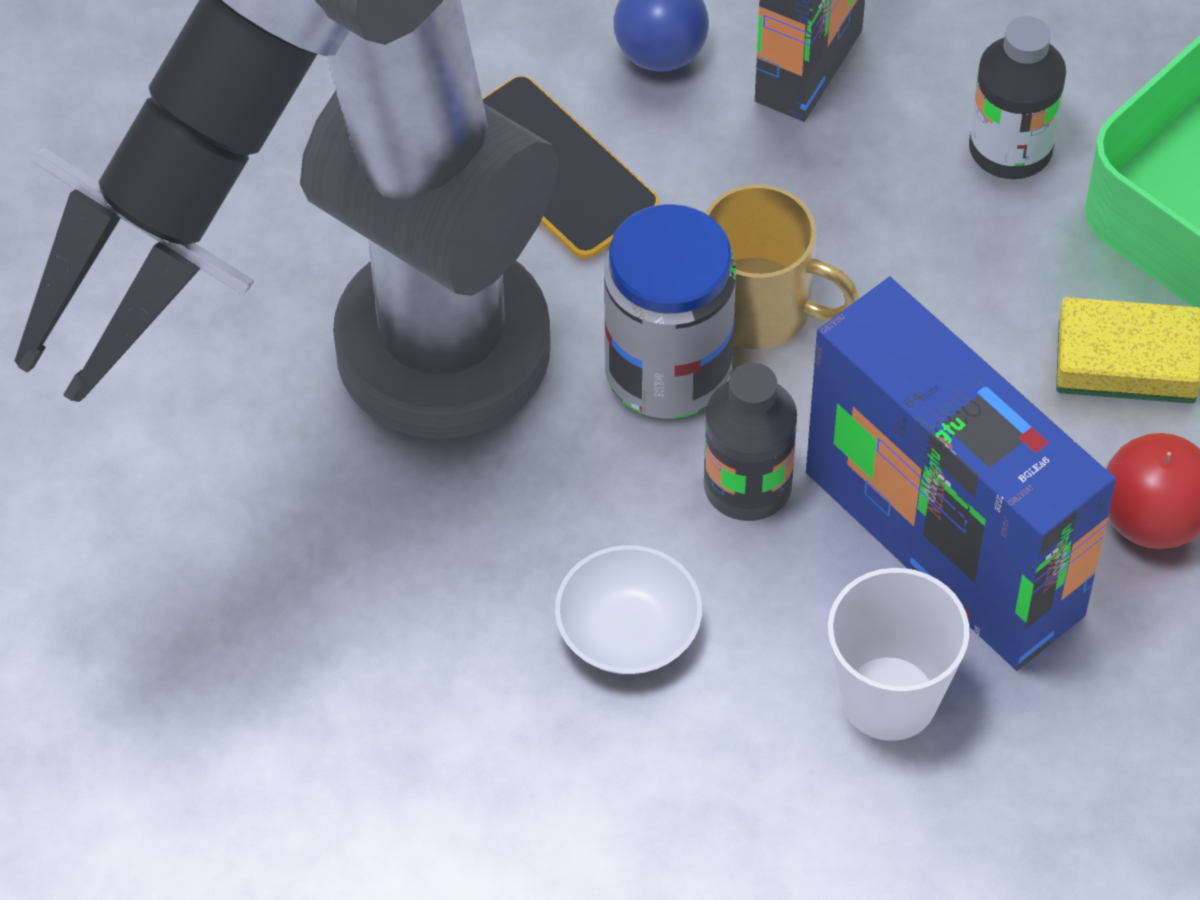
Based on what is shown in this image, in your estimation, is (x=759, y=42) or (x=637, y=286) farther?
(x=759, y=42)

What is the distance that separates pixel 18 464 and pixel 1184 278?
0.78 meters

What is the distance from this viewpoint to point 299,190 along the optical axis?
2412 millimetres

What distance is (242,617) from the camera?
87.84 inches

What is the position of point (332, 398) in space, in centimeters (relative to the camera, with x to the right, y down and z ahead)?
(-17.7, -3.4, 232.0)

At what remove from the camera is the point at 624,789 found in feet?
7.10

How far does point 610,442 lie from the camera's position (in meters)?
2.30

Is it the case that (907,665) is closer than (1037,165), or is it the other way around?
(907,665)

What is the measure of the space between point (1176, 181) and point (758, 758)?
20.92 inches

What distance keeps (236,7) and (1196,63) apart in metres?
0.84

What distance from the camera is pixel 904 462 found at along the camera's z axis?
2.16 m

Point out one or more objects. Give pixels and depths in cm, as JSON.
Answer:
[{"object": "jar", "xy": [668, 310], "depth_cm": 220.3}, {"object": "bottle", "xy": [1017, 101], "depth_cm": 234.1}]

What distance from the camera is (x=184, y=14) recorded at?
2496 millimetres

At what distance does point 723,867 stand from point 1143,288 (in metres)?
0.52

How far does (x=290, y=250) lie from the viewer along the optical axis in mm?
2385

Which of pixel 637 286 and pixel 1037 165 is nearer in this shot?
pixel 637 286

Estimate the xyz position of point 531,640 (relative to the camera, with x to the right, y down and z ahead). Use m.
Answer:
(-0.043, 0.120, 2.221)

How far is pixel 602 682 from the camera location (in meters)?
2.20
